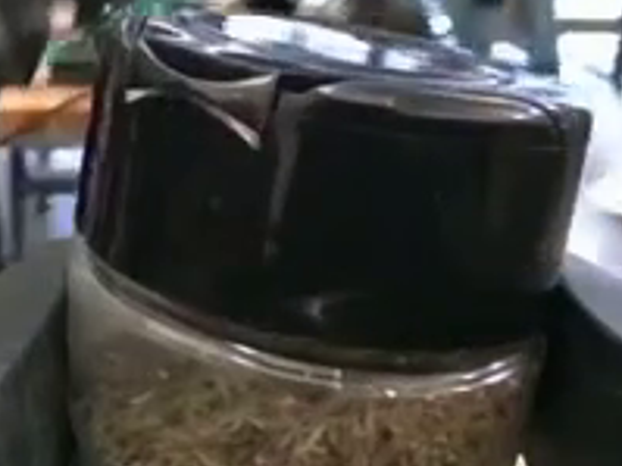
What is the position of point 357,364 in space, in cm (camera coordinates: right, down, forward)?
(0.3, 1.0, 8.1)

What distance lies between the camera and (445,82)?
82mm

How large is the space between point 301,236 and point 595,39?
494.1 centimetres

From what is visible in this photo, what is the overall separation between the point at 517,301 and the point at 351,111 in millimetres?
22

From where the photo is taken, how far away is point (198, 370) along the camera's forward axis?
8.1cm

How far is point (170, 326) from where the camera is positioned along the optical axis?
0.082 meters

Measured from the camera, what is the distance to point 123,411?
0.277 feet

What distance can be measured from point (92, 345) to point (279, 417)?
0.017m

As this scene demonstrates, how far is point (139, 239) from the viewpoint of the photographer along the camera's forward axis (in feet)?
0.269

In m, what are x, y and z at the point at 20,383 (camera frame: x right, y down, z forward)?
(-0.022, 0.011, 0.076)

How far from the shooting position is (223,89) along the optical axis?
3.03 inches

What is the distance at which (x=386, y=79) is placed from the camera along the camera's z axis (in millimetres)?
79

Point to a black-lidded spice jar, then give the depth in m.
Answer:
(314, 345), 0.080 m

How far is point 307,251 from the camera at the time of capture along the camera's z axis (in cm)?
7.9
